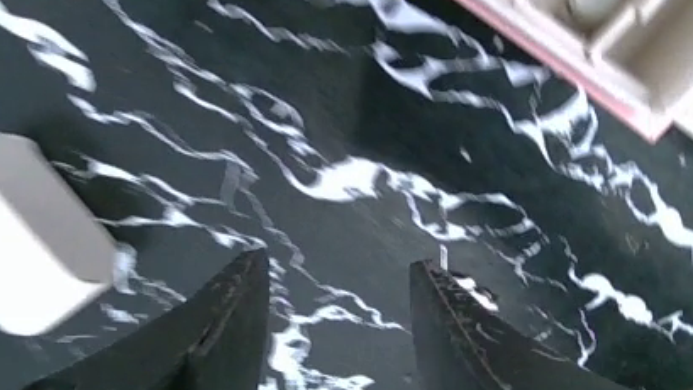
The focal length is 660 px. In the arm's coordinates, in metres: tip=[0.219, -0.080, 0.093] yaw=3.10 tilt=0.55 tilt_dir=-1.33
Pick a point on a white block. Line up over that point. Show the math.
White block: pixel (9, 233)
Going straight down, the gripper lands at: (385, 155)
Offset right in the image ≈ -0.131 m
Offset up in the image ≈ -0.027 m
Image right, in the arm's axes = (cos(yaw), sin(yaw)) = (cos(3.10), sin(3.10)) = (-0.999, 0.042)
Image up, in the arm's axes = (-sin(yaw), cos(yaw)) = (-0.042, -0.999)
Move = offset right × image right + offset up × image up = -0.131 × (-0.999, 0.042) + (-0.027) × (-0.042, -0.999) = (0.132, 0.021) m
Target = tip + move = (0.219, -0.080) + (0.132, 0.021) = (0.351, -0.059) m
Length of the move = √(0.132² + 0.021²) = 0.134 m
Lined up to begin with (within 0.02 m)? 0.134 ≥ 0.02, so no
